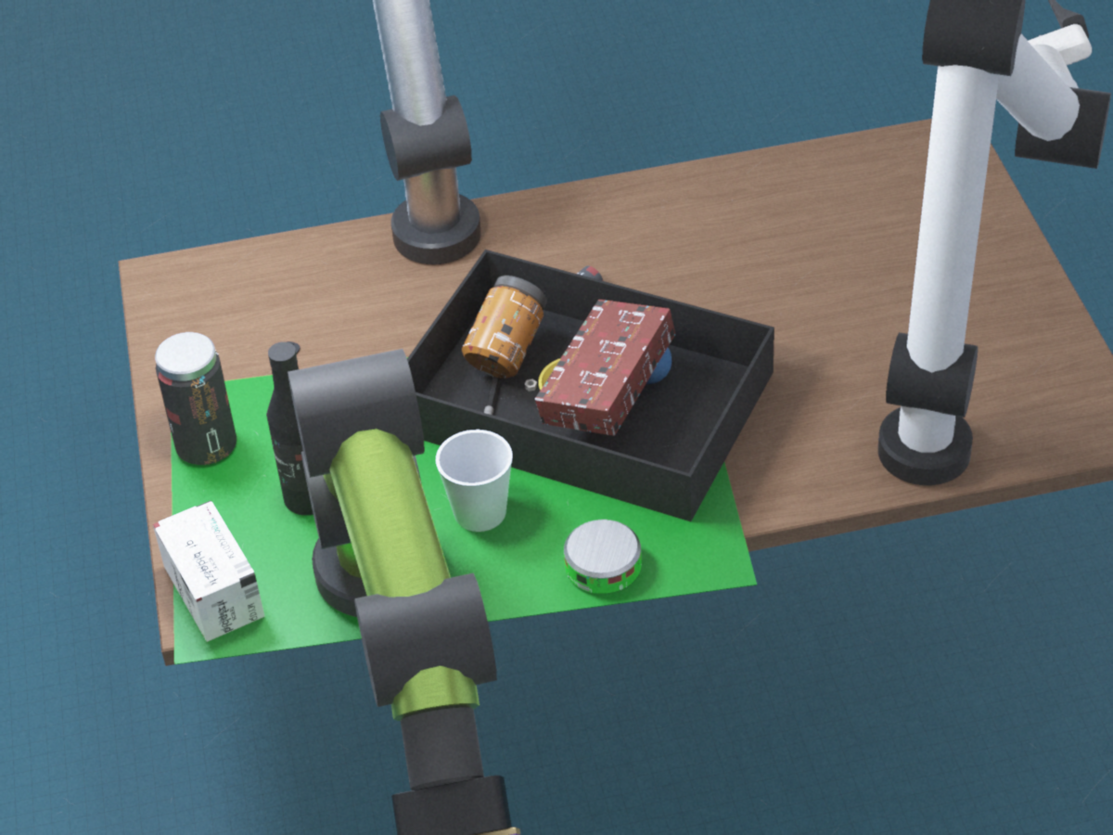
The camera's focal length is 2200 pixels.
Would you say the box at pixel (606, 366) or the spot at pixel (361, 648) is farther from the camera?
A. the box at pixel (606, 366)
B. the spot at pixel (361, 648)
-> B
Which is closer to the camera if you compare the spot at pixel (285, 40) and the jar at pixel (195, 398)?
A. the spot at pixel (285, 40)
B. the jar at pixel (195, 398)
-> B
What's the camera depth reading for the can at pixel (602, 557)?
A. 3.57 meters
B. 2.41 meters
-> B
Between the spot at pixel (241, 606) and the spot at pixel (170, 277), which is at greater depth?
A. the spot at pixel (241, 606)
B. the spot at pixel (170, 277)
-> B
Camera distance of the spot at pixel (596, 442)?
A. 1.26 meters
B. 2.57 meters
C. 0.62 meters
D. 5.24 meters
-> B
